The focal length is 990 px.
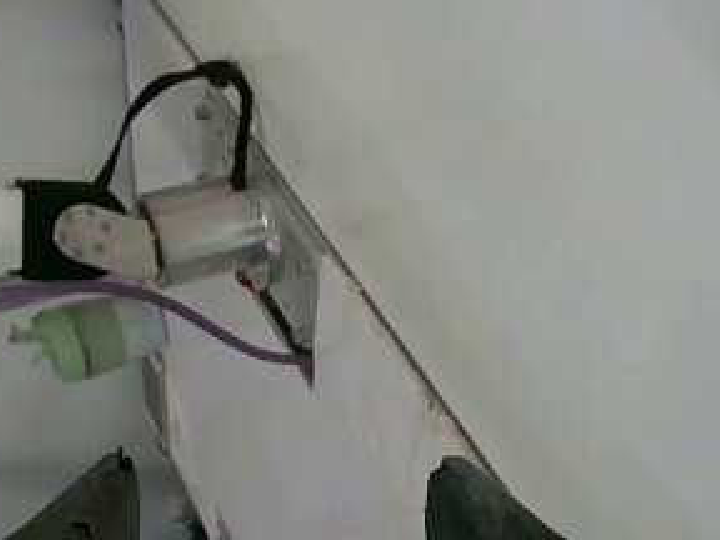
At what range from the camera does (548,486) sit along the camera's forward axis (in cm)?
43.2

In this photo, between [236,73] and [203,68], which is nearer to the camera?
[236,73]

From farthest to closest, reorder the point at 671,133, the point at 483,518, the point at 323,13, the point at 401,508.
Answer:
1. the point at 401,508
2. the point at 323,13
3. the point at 671,133
4. the point at 483,518

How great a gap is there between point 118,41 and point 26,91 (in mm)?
102

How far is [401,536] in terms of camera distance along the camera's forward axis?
59.0 centimetres

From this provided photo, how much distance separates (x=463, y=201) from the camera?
440mm

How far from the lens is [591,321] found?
14.83 inches

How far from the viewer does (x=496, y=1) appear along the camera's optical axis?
1.256 feet

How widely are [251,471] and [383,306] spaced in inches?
15.53

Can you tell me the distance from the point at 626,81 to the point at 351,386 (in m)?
0.319

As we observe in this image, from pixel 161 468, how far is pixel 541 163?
1132 mm

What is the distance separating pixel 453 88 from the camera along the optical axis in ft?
1.400

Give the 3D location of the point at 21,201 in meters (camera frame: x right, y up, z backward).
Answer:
(-0.202, 0.041, -0.577)

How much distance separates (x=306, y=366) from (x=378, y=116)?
0.234 metres

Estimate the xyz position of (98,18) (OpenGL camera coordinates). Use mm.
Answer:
(-248, 237, -930)

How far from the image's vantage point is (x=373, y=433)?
1.944ft

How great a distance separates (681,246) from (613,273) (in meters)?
0.038

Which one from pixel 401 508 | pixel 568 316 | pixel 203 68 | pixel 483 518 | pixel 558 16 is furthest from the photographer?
pixel 203 68

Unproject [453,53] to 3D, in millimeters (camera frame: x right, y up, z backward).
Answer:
(38, 90, -420)

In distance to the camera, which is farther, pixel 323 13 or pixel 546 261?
pixel 323 13

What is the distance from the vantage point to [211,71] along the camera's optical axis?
0.683m

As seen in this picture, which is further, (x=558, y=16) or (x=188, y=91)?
(x=188, y=91)

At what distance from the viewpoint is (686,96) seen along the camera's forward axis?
1.004ft
